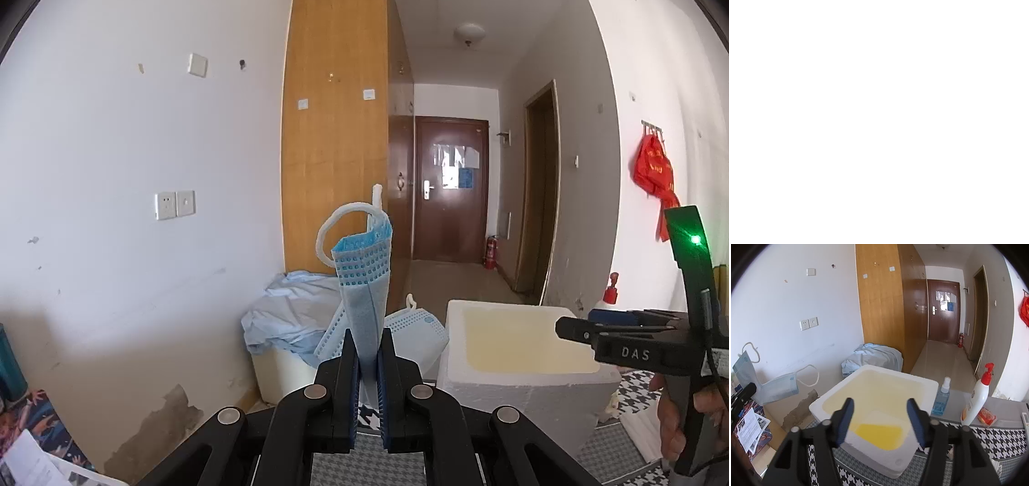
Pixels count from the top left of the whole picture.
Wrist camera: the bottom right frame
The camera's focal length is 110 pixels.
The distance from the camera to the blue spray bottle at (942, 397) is 27.2 cm.
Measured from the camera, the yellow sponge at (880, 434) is 25.8 cm away.
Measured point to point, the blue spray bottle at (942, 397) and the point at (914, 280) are 189.0 cm apart.
